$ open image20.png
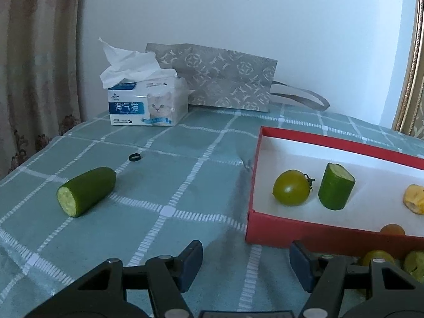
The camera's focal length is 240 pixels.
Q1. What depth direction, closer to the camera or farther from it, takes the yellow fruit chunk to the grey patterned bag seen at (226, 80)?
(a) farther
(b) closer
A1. (a) farther

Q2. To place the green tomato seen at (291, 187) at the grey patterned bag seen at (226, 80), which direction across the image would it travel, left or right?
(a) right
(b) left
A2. (b) left

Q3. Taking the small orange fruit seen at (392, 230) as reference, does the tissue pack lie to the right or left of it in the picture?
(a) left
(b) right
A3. (a) left

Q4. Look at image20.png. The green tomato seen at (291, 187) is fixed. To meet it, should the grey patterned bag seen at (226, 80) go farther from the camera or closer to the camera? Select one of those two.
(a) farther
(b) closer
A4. (b) closer

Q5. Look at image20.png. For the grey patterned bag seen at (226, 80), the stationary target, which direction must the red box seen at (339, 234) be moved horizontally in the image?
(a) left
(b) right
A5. (a) left

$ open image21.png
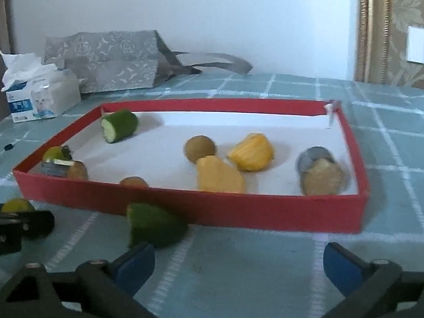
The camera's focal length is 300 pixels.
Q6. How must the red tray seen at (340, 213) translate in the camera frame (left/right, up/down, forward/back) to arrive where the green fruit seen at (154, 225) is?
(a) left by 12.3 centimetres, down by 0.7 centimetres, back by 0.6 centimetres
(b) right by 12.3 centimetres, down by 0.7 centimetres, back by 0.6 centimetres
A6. (a) left by 12.3 centimetres, down by 0.7 centimetres, back by 0.6 centimetres

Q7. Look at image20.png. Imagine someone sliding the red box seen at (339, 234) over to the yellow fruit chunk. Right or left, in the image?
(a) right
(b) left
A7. (a) right

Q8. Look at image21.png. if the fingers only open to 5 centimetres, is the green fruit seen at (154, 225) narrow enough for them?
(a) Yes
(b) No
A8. (a) Yes

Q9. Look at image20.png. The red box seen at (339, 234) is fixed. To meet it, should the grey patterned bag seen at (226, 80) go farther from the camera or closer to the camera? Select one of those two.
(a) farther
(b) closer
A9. (b) closer

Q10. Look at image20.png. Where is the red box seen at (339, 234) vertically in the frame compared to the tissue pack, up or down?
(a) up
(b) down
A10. (b) down

